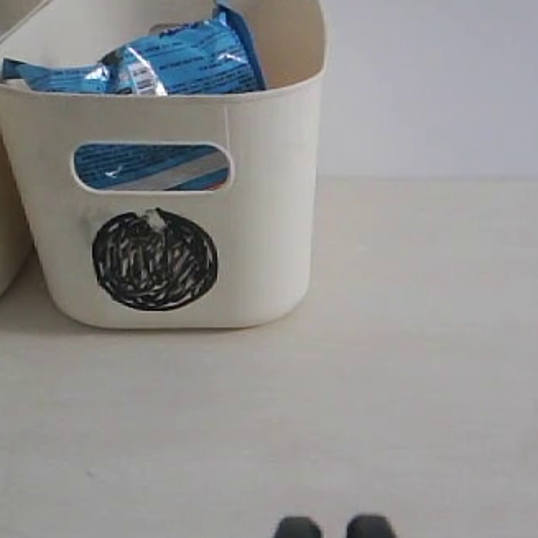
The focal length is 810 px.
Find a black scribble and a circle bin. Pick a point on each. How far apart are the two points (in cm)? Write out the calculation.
Black scribble: at (155, 257), depth: about 44.0 cm
Circle bin: at (245, 229), depth: about 43.4 cm
Difference across the image: about 5.2 cm
Depth difference = 44.0 - 43.4 = 0.6 cm
Total distance = sqrt(difference across the image^2 + depth difference^2) = sqrt(5.2^2 + 0.6^2) = 5.2 cm
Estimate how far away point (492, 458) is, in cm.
38.9
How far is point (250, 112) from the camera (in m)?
0.39
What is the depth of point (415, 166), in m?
0.66
